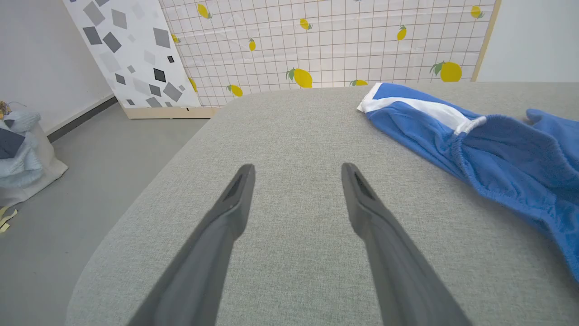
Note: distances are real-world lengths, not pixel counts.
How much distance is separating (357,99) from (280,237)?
0.950ft

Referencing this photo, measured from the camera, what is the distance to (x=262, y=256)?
0.202 m

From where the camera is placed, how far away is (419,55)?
2.693 feet

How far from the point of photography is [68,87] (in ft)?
4.454

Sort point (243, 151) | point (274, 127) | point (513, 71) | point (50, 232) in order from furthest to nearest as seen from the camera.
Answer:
1. point (513, 71)
2. point (50, 232)
3. point (274, 127)
4. point (243, 151)

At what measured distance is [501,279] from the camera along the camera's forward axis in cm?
15.8

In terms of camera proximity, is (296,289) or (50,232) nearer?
(296,289)

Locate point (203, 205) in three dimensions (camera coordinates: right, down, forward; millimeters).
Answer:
(-101, 61, 261)

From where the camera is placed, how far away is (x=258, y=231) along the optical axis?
22.0 cm

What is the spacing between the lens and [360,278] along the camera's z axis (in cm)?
17.6

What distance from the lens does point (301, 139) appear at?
0.321 meters

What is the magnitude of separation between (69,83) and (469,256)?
80.11 inches

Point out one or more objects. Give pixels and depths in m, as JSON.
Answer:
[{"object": "garment", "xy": [497, 144], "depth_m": 0.211}, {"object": "lemon-print grid panel", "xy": [325, 40], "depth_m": 0.858}, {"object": "grey-patterned board", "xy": [131, 50], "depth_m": 1.048}]

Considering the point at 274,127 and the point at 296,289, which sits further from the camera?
the point at 274,127

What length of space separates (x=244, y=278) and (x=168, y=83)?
1200 mm

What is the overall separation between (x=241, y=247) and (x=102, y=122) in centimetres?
175.1

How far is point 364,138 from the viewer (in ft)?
0.973

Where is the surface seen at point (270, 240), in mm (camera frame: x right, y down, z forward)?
(-17, 84, 212)
